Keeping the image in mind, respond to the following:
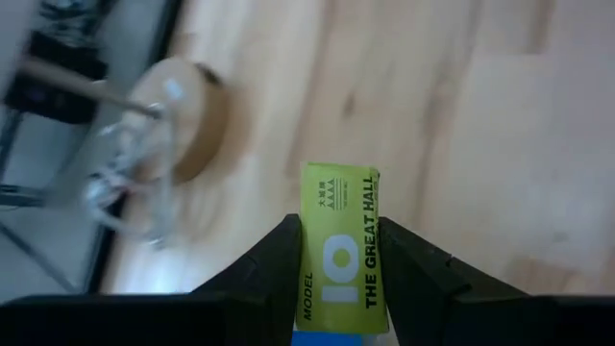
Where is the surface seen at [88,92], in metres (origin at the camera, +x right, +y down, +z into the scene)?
(-0.190, -0.071, 0.264)

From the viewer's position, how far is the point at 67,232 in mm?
2094

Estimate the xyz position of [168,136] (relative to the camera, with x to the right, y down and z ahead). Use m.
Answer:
(-0.145, -0.040, 0.317)

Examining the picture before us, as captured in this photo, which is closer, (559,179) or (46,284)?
(559,179)

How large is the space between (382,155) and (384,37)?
3.98 inches

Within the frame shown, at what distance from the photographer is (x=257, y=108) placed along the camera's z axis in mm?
313

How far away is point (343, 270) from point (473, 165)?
15.5 centimetres

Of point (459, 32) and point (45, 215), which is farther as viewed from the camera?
point (45, 215)

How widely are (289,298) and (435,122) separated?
186 millimetres

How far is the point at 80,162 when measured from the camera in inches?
87.08

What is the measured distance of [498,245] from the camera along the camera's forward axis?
0.191m

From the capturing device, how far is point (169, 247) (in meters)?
0.336

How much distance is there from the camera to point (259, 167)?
0.296m

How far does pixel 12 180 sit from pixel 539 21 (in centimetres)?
364.5

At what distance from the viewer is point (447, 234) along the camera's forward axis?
0.675 ft

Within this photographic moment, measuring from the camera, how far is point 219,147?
1.043 ft

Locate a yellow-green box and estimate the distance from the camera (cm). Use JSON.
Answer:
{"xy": [341, 252], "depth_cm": 9.3}
